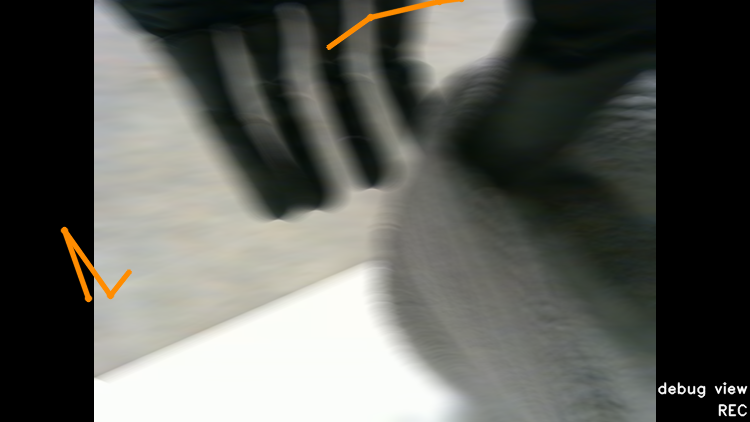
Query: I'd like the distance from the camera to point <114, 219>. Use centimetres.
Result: 51.6
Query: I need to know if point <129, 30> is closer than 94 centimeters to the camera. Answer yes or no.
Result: yes
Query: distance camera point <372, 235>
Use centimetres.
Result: 63.9
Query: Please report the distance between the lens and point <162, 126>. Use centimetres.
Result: 52.6
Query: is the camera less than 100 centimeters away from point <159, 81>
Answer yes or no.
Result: yes
